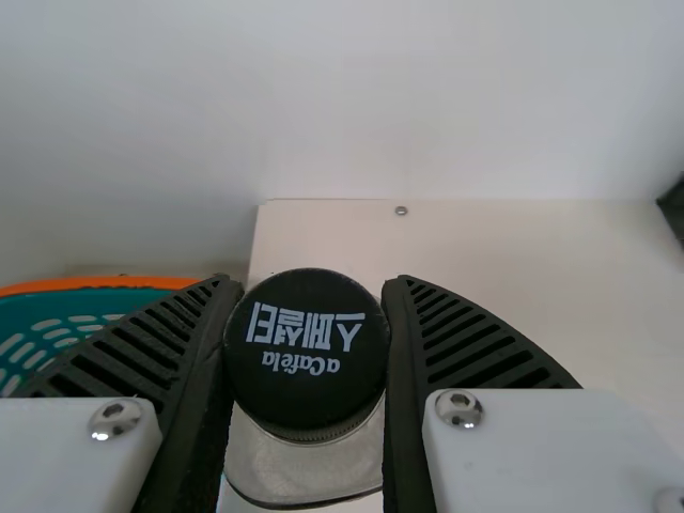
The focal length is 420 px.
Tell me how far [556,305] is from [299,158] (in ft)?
1.013

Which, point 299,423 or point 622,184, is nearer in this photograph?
point 299,423

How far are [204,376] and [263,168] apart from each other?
0.397 meters

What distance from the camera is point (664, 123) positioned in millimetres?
409

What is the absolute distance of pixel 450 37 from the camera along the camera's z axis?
1.121 feet

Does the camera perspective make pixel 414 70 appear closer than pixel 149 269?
Yes

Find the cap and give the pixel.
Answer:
[307, 347]

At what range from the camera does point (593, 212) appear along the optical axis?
49.5 cm

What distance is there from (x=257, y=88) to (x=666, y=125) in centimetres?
40.3

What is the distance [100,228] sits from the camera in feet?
1.783

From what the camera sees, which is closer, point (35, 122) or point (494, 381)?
point (494, 381)

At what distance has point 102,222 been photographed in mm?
533

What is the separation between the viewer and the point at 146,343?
0.298ft

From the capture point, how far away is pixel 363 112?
40.2cm

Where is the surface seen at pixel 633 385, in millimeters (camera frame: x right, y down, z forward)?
(268, 125, 379)

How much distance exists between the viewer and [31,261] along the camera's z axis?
0.550 metres

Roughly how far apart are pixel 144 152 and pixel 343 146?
21.2 cm

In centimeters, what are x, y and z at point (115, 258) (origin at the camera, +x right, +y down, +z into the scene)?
(-32.6, 1.2, 59.7)
